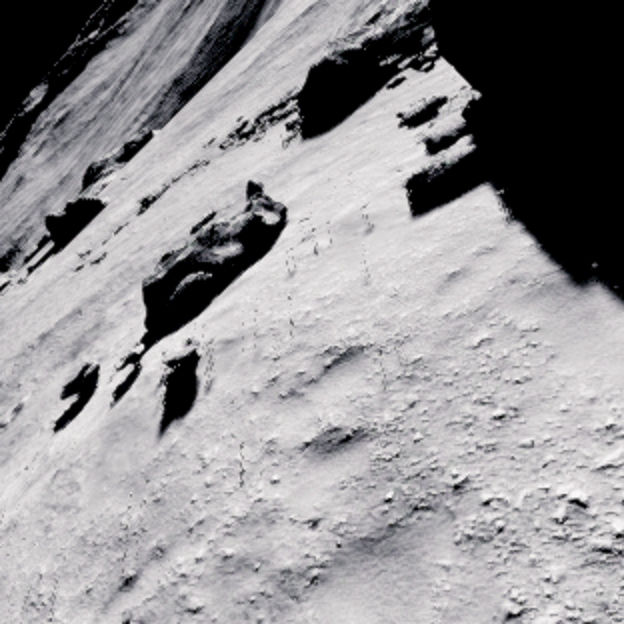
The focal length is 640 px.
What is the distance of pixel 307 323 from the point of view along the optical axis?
25.2 ft

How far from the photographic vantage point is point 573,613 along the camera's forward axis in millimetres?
3859

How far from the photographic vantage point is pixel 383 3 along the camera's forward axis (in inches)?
1139

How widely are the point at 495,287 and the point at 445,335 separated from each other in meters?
0.67

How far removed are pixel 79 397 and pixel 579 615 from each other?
11.3 m

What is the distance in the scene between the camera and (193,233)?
63.5 feet

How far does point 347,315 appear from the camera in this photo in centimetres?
732

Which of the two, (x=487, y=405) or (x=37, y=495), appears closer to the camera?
(x=487, y=405)

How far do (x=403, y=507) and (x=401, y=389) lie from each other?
3.85ft

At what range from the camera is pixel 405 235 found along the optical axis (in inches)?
319

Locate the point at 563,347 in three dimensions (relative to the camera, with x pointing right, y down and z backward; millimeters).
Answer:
(1864, 209, -5225)

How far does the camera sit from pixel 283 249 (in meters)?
10.7

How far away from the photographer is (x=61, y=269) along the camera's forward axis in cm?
3724

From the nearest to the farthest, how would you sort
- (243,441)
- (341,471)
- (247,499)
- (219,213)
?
(341,471) < (247,499) < (243,441) < (219,213)

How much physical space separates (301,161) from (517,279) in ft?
41.4

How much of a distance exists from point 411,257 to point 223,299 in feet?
12.4

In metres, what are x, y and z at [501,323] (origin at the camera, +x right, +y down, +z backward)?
(1.58, 0.04, -5.80)

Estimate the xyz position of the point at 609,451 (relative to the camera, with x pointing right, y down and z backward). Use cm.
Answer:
(180, 80, -441)

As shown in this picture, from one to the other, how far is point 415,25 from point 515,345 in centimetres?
1974

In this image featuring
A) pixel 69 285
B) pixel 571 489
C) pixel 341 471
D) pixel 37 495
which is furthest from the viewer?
pixel 69 285

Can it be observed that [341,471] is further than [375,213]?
No

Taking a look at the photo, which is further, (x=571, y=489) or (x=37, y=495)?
(x=37, y=495)

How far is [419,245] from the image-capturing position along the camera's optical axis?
7669 millimetres
